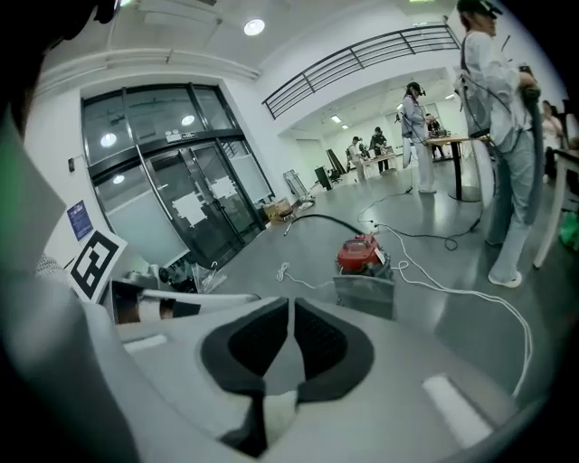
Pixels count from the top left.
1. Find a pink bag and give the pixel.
I don't see any pink bag in this image.
